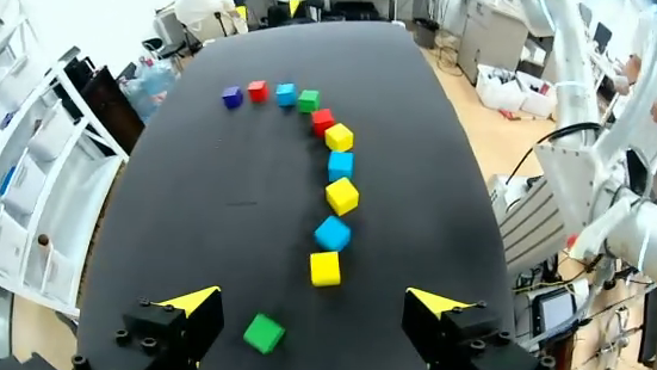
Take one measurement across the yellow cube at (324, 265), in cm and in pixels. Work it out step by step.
Real size ~ 3.6 cm
Endpoints: (323, 253), (326, 285)
Size in the image = sqrt((326 - 323)**2 + (285 - 253)**2) = 32 px
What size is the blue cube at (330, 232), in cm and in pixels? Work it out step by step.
Real size ~ 3.7 cm
Endpoints: (322, 224), (345, 246)
Size in the image = sqrt((345 - 322)**2 + (246 - 224)**2) = 32 px
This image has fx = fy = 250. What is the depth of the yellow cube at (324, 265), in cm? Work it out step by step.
Distance from the camera = focal length * real size / size in the image = 250 * 3.6 / 32 = 28.1 cm
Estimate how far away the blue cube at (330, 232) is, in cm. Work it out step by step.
Distance from the camera = focal length * real size / size in the image = 250 * 3.7 / 32 = 28.9 cm
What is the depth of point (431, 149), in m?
0.37
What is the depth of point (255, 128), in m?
0.43
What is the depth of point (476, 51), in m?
1.41
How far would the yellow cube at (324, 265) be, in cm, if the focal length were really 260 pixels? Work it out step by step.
Distance from the camera = focal length * real size / size in the image = 260 * 3.6 / 32 = 29.2 cm
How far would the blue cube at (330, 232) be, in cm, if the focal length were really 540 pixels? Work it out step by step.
Distance from the camera = focal length * real size / size in the image = 540 * 3.7 / 32 = 62.4 cm
